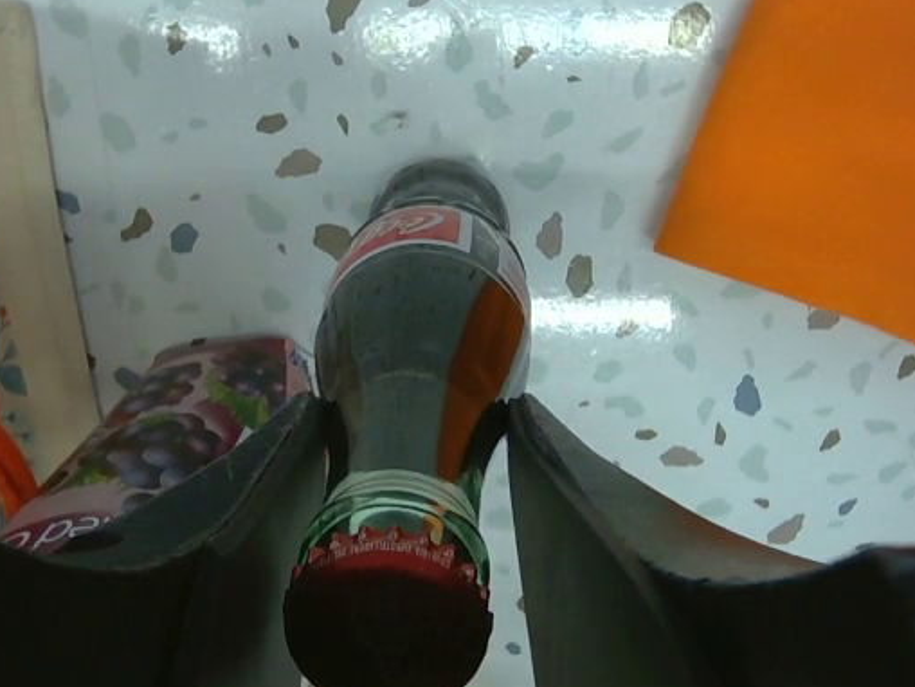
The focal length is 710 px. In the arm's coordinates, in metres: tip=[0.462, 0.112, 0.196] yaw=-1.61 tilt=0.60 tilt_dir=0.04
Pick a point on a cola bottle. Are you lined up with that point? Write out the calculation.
Cola bottle: at (422, 336)
Where the gripper would land if lowered straight down: (416, 406)
Error right in the picture ≈ 0.000 m
Error up in the picture ≈ 0.014 m
Picture right, in the arm's axes = (cos(yaw), sin(yaw)) = (cos(-1.61), sin(-1.61)) = (-0.039, -0.999)
Picture up, in the arm's axes = (-sin(yaw), cos(yaw)) = (0.999, -0.039)
Move = error right * picture right + error up * picture up = 0.000 * (-0.039, -0.999) + 0.014 * (0.999, -0.039) = (0.014, -0.001) m
New position = tip + move = (0.462, 0.112) + (0.014, -0.001) = (0.476, 0.111) m
Length of the move = sqrt(0.014^2 + (-0.001)^2) = 0.014 m
Lined up (within 0.02 m)? 0.014 < 0.02, so yes
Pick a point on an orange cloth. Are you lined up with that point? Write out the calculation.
Orange cloth: at (831, 192)
Where the gripper would land if lowered straight down: (416, 406)
Error right in the picture ≈ 0.155 m
Error up in the picture ≈ 0.030 m
Picture right, in the arm's axes = (cos(yaw), sin(yaw)) = (cos(-1.61), sin(-1.61)) = (-0.039, -0.999)
Picture up, in the arm's axes = (-sin(yaw), cos(yaw)) = (0.999, -0.039)
Move = error right * picture right + error up * picture up = 0.155 * (-0.039, -0.999) + 0.030 * (0.999, -0.039) = (0.024, -0.156) m
New position = tip + move = (0.462, 0.112) + (0.024, -0.156) = (0.486, -0.044) m
Length of the move = sqrt(0.024^2 + (-0.156)^2) = 0.158 m
Lined up (within 0.02 m)? 0.158 >= 0.02, so no
